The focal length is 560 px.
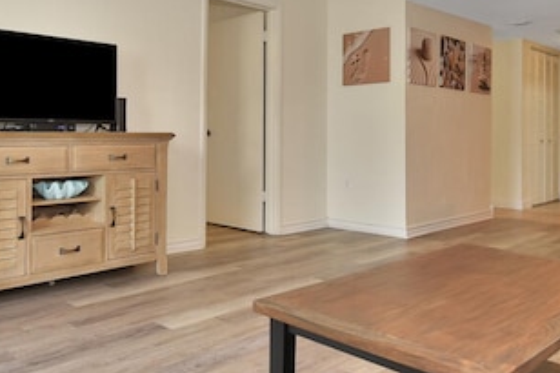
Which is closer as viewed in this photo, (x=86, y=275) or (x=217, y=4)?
(x=86, y=275)

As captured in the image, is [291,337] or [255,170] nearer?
[291,337]

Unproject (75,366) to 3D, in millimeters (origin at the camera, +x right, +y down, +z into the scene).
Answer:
(-838, 723, 2293)

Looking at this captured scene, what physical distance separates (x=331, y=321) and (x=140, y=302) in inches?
77.0

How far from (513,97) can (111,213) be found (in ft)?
19.5

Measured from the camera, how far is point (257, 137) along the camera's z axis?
5.31 m

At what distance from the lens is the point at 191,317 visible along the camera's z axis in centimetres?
293

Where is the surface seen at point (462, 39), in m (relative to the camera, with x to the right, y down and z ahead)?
(1.88, -1.55, 5.91)

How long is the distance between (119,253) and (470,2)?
3854 millimetres

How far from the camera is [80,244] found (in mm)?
3260

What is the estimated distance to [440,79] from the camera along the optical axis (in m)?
5.62

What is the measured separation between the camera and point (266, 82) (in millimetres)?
5176

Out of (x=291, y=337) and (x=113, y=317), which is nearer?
(x=291, y=337)

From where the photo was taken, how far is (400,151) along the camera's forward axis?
520cm

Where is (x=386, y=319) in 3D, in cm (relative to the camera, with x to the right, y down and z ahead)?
(26, 32, 147)

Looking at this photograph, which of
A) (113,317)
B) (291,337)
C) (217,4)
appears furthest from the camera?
(217,4)

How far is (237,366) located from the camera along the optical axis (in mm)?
2375

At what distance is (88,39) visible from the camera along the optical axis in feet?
12.1

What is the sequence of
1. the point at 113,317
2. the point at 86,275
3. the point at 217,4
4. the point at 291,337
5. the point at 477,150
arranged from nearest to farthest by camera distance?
the point at 291,337 → the point at 113,317 → the point at 86,275 → the point at 217,4 → the point at 477,150

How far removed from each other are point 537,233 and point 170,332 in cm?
423

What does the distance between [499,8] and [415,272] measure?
427 cm

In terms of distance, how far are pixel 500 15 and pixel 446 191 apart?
73.2 inches

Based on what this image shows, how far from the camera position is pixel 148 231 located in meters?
3.61
